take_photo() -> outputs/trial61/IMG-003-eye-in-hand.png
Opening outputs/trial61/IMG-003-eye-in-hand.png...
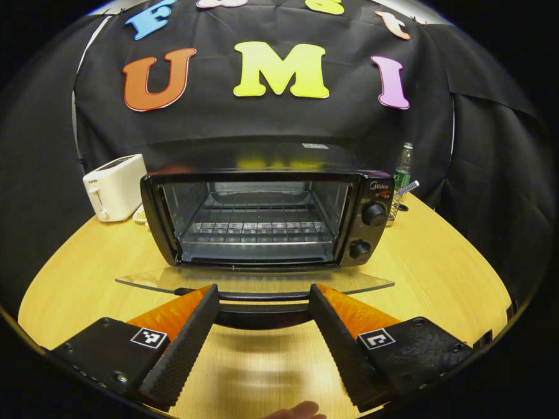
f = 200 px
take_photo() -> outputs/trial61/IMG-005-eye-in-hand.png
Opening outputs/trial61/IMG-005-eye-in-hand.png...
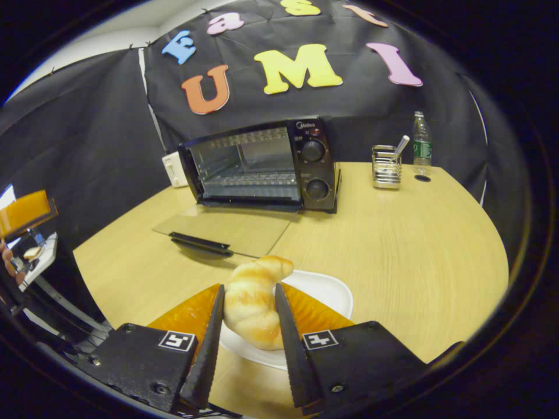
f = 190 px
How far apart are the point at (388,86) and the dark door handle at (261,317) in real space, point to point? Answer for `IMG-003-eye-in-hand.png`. 853 mm
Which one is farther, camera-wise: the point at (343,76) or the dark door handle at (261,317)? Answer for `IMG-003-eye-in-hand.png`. The point at (343,76)
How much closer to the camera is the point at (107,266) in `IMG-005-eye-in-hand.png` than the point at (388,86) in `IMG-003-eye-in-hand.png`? 257 mm
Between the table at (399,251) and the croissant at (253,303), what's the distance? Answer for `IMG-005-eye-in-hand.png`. 230 mm
